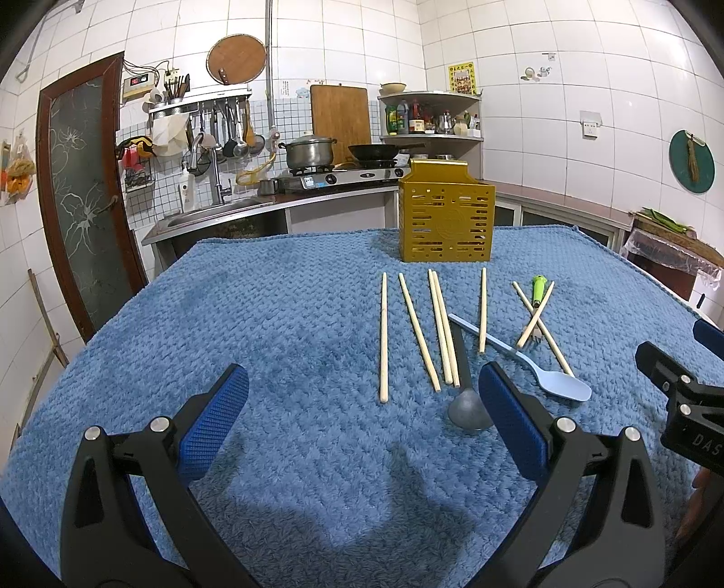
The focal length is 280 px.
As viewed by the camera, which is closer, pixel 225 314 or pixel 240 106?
pixel 225 314

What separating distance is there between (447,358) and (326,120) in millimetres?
1773

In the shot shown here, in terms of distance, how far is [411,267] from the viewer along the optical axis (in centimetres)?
42.4

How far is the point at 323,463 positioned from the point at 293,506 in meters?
0.037

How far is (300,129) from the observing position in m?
1.511

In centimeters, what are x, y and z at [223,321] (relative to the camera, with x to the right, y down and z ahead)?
(-16.8, 4.0, 30.8)

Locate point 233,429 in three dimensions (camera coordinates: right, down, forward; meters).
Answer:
(-0.096, 0.106, 0.175)

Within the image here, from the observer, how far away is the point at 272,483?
138 millimetres

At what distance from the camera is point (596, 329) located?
0.246 m

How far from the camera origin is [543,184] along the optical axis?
1.435 m

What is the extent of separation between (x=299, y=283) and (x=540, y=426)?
1.192 ft

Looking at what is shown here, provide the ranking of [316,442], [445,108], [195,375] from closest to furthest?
1. [316,442]
2. [195,375]
3. [445,108]

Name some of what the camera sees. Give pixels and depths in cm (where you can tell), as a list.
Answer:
- green-handled fork (539, 289): 32.5 cm
- pot (310, 154): 124.5 cm
- sink (213, 214)
- dark grey spoon (469, 409): 17.1 cm
- blue textured towel (272, 316): 31.7 cm
- yellow slotted utensil holder (446, 224): 41.4 cm

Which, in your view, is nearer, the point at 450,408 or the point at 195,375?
the point at 450,408

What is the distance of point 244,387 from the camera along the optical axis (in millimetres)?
103

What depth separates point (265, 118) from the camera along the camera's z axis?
135.7 centimetres

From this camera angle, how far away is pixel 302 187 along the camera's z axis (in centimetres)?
118.5

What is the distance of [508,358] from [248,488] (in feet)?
0.781
